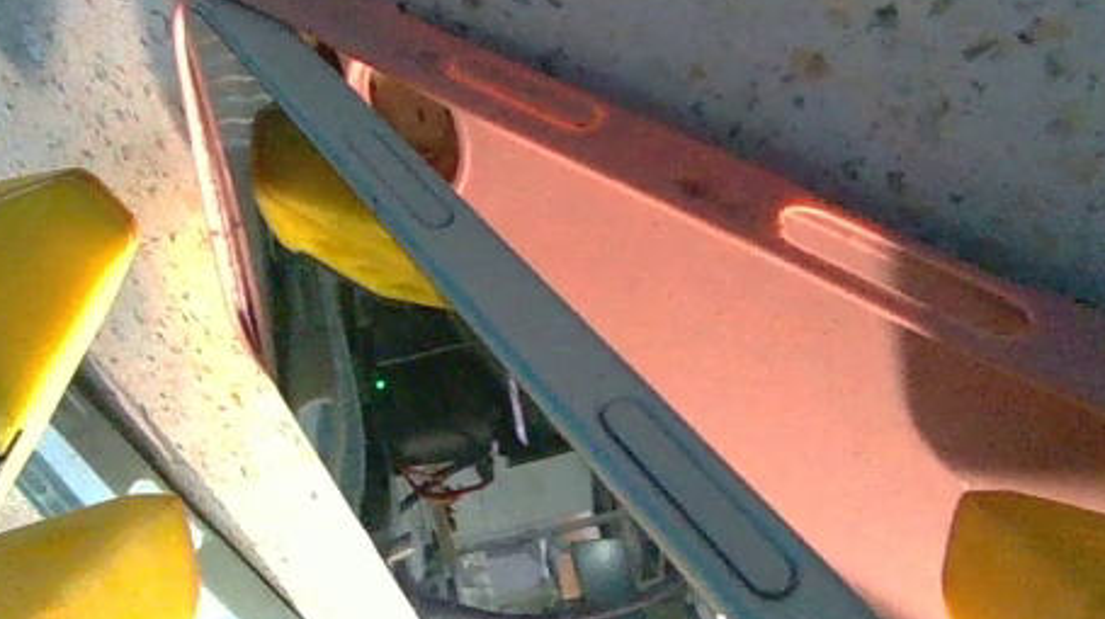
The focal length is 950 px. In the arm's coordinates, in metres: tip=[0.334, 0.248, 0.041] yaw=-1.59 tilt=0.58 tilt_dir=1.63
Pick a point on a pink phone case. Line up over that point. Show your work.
Pink phone case: pixel (877, 379)
Going straight down, the gripper lands at: (683, 400)
Offset right in the picture ≈ 0.021 m
Offset up in the picture ≈ 0.013 m
Picture right, in the arm's axes = (cos(yaw), sin(yaw)) = (cos(-1.59), sin(-1.59)) = (-0.019, -1.000)
Picture up, in the arm's axes = (-sin(yaw), cos(yaw)) = (1.000, -0.019)
Move = offset right × picture right + offset up × picture up = 0.021 × (-0.019, -1.000) + 0.013 × (1.000, -0.019) = (0.013, -0.021) m
Goal = tip + move = (0.334, 0.248) + (0.013, -0.021) = (0.347, 0.227) m
Length of the move = √(0.013² + (-0.021)²) = 0.025 m
Lined up to begin with (within 0.02 m)? 0.025 ≥ 0.02, so no
